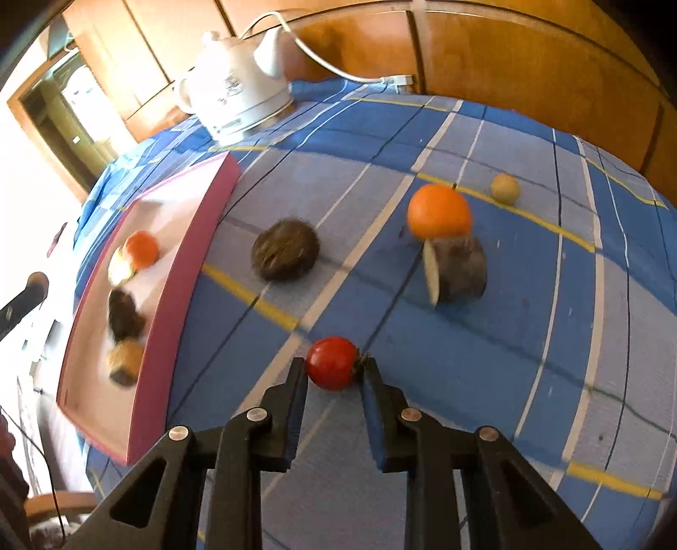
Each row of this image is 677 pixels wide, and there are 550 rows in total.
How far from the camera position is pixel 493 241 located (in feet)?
0.486

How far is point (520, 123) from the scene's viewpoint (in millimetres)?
204

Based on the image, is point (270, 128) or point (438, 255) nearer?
point (438, 255)

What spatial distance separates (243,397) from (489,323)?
0.476ft

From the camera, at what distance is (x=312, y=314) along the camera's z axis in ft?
0.500

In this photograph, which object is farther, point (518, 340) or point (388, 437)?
point (518, 340)

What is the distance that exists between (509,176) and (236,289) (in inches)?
8.71

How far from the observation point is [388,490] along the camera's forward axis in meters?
0.096

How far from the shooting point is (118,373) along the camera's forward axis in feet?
0.419

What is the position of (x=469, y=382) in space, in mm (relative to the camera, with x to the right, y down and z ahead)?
(69, 44, 114)

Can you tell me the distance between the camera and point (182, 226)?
0.769 feet

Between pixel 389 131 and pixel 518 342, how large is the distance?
237mm

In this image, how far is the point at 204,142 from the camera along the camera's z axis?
37.3 centimetres

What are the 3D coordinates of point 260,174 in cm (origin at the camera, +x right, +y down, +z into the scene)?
(-7.5, -12.6, 24.2)

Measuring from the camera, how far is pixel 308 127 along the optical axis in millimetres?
277

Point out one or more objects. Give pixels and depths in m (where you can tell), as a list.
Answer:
- red tomato [332, 363]: 0.110 m
- dark wrinkled fruit [284, 248]: 0.153 m
- white kettle [235, 95]: 0.259 m
- small tan ball [504, 188]: 0.150 m
- wooden panels [529, 55]
- blue checked cloth [529, 381]: 0.104 m

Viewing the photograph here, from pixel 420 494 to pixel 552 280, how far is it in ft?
0.508

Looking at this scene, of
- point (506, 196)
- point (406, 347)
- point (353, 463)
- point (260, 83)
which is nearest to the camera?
point (353, 463)
